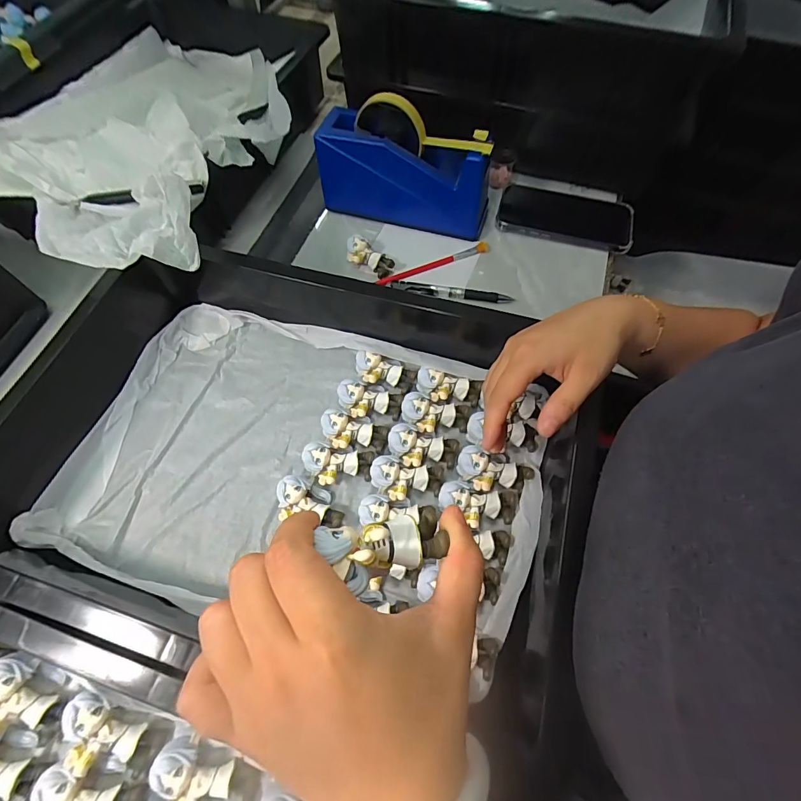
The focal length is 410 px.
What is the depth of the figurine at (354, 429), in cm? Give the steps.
Edge pixels: (320, 424), (387, 441)
Actual size ≈ 6.4 cm
Size in the image = sqrt((387 - 320)^2 + (441 - 424)^2) = 69 px
Distance from the camera = focal length * actual size / size in the image = 410 * 6.4 / 69 = 38.0 cm
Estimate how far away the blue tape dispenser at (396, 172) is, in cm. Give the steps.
Edge pixels: (314, 141), (487, 178)
Actual size ≈ 20.8 cm
Size in the image = sqrt((487 - 314)^2 + (178 - 141)^2) = 177 px
Distance from the camera = focal length * actual size / size in the image = 410 * 20.8 / 177 = 48.2 cm
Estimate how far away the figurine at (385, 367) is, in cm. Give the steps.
Edge pixels: (355, 361), (414, 377)
Actual size ≈ 6.0 cm
Size in the image = sqrt((414 - 355)^2 + (377 - 361)^2) = 61 px
Distance from the camera = focal length * actual size / size in the image = 410 * 6.0 / 61 = 40.3 cm
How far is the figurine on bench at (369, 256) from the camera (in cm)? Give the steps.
Edge pixels: (347, 245), (394, 270)
Actual size ≈ 6.4 cm
Size in the image = sqrt((394 - 347)^2 + (270 - 245)^2) = 53 px
Distance from the camera = focal length * actual size / size in the image = 410 * 6.4 / 53 = 49.5 cm
